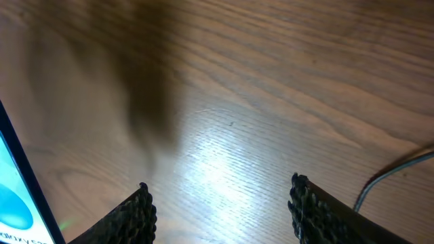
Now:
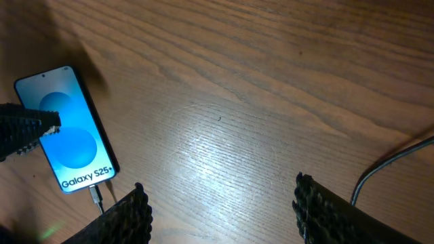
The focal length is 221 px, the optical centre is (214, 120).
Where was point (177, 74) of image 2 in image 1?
[191, 78]
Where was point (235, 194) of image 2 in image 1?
[244, 200]
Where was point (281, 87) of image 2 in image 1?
[294, 94]
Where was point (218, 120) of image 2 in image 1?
[230, 125]
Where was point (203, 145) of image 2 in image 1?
[213, 149]
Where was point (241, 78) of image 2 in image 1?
[253, 85]
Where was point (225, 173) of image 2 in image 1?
[235, 178]
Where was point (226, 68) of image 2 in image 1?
[239, 74]
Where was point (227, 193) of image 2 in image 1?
[236, 198]
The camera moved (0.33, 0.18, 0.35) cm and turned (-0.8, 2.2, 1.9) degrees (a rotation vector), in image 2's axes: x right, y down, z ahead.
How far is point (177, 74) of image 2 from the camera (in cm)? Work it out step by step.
Same point in image 1: (191, 78)
Lens distortion: small
Without the rotation = (191, 78) rotated by (0.8, -2.2, -1.9) degrees = (181, 76)
Disparity in x = 181 - 177 = 4 px, too small to triangulate
Estimated depth ≈ 24.3 cm
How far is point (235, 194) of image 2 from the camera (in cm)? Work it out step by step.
Same point in image 1: (244, 200)
Lens distortion: small
Without the rotation = (244, 200) rotated by (0.8, -2.2, -1.9) degrees = (238, 195)
Disparity in x = 238 - 235 = 3 px, too small to triangulate
Estimated depth ≈ 25.8 cm
